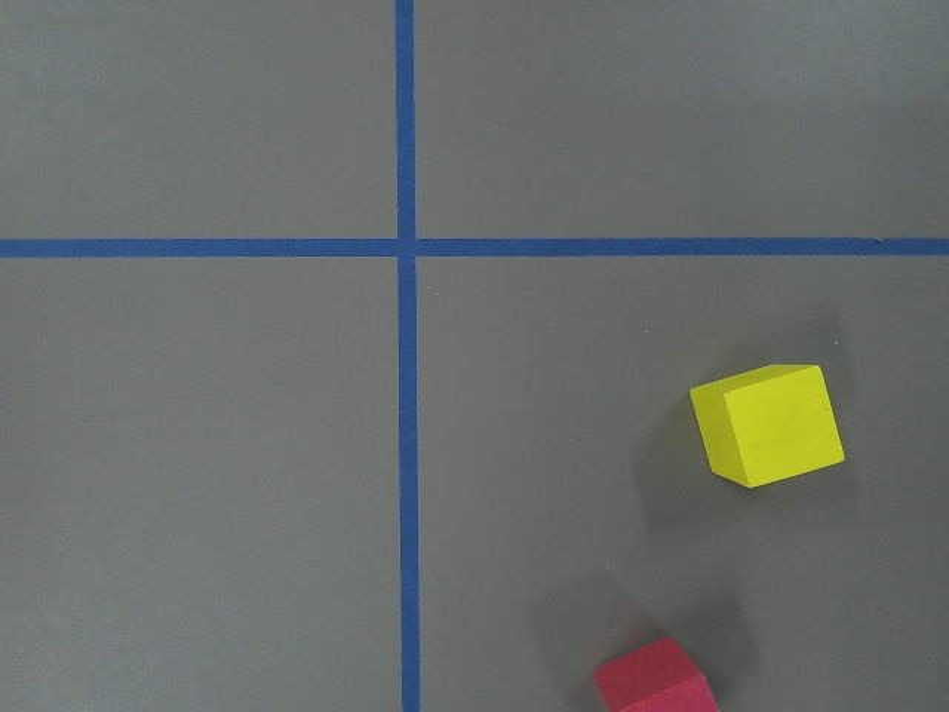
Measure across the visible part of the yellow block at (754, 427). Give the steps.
Physical size ≈ 6.5 cm
Endpoints: (705, 442), (830, 406)
Apparent size = √((830 − 705)² + (442 − 406)²) = 130 px
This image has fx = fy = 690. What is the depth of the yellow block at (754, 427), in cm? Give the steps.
Depth = focal length × physical size / apparent size = 690 × 6.5 / 130 = 34.5 cm
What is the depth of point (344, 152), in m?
0.38
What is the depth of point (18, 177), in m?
0.37
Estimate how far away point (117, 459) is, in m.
0.37
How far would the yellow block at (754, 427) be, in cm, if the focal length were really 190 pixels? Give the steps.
Depth = focal length × physical size / apparent size = 190 × 6.5 / 130 = 9.5 cm
